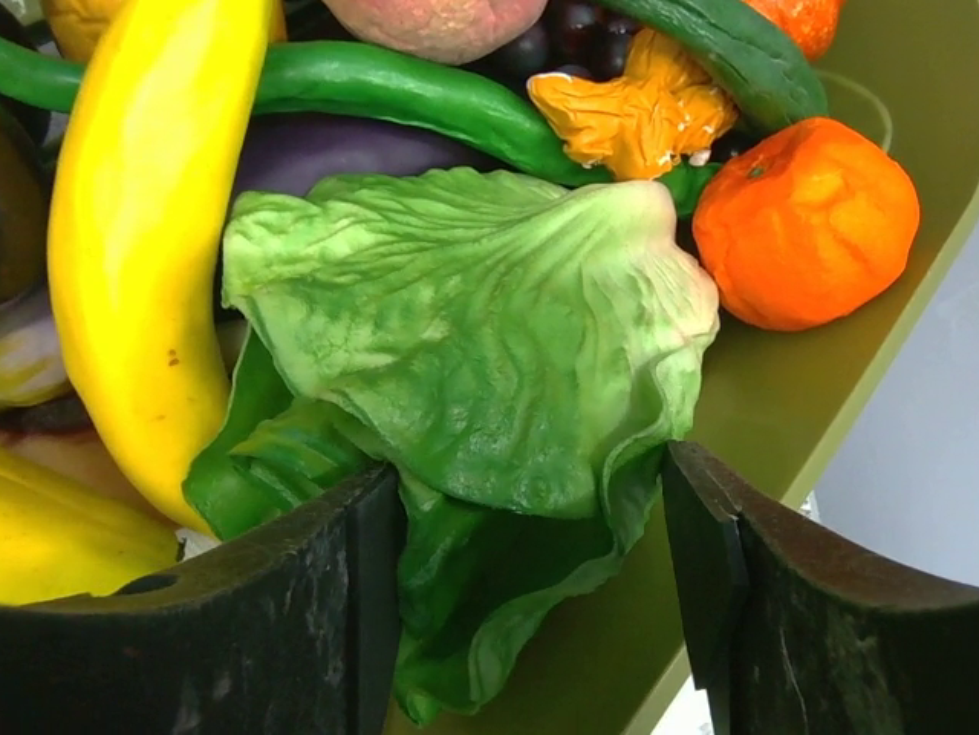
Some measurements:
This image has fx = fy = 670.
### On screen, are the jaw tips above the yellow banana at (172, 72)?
no

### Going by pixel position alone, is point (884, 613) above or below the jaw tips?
below

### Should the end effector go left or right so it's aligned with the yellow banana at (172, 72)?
left

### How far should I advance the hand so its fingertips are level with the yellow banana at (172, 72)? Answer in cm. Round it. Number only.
5

